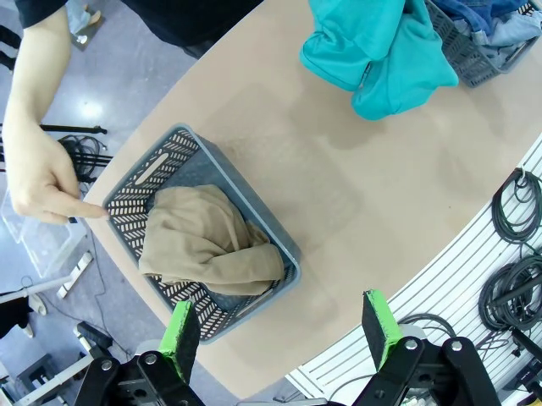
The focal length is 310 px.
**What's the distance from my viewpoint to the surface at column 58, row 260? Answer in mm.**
1651 millimetres.

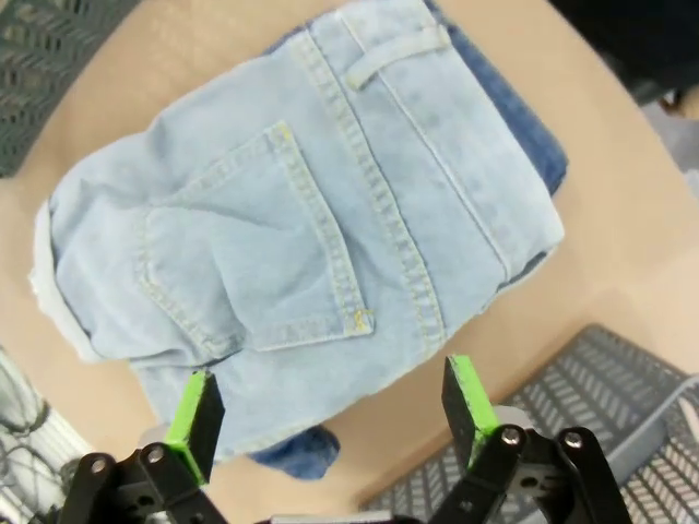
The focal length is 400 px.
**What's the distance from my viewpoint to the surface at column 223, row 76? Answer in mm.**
212 millimetres.

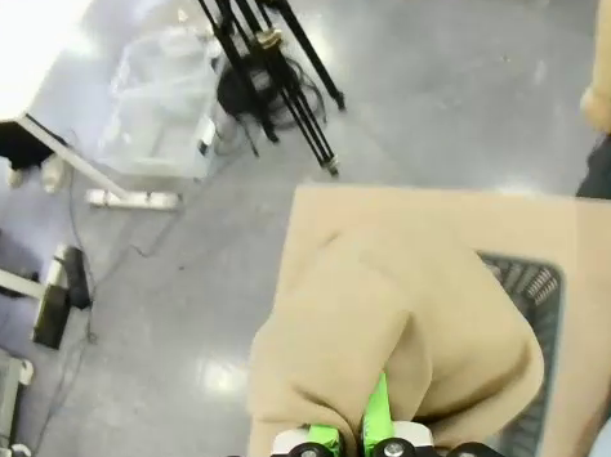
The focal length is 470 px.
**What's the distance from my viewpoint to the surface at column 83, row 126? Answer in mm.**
2282 millimetres.

